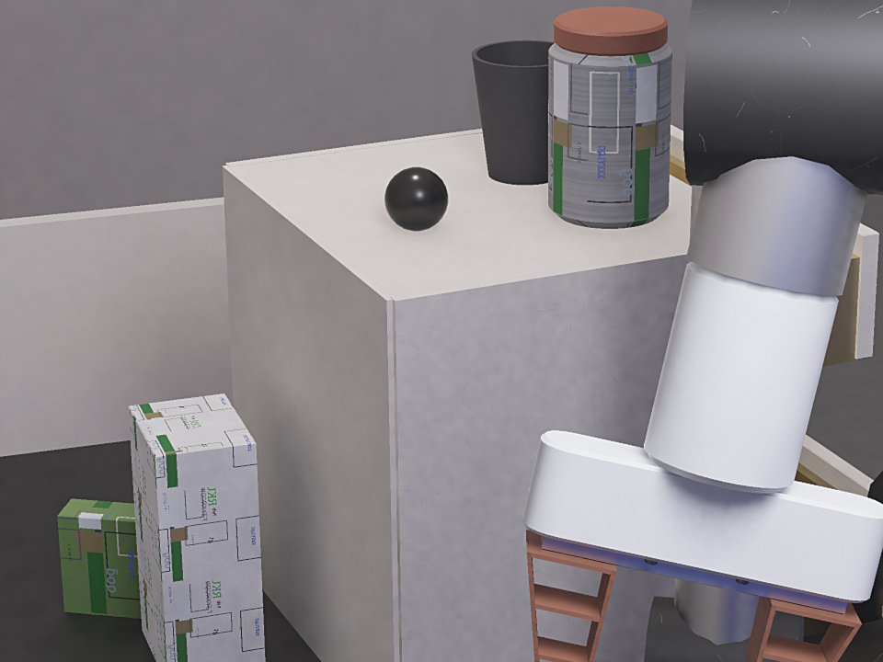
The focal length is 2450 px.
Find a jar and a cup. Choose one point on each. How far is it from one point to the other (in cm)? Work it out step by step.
Jar: pixel (609, 117), depth ≈ 149.2 cm
Cup: pixel (514, 109), depth ≈ 158.6 cm
Gap in the image plane ≈ 5.6 cm
Depth gap = 158.6 − 149.2 = 9.4 cm
Straight-line distance = √(gap in the image plane² + depth gap²) = √(5.6² + 9.4²) = 10.9 cm
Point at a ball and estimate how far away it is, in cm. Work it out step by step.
Location: (416, 199)
Edges: (393, 176), (438, 221)
Size in the image = √((438 − 393)² + (221 − 176)²) = 64 px
Real size ≈ 3.9 cm
Distance from the camera = focal length × real size / size in the image = 2450 × 3.9 / 64 = 149.3 cm
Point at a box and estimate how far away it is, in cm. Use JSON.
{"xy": [197, 530], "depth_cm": 155.8}
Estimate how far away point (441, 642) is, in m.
1.496
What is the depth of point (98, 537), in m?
1.667
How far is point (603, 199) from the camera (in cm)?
151.1
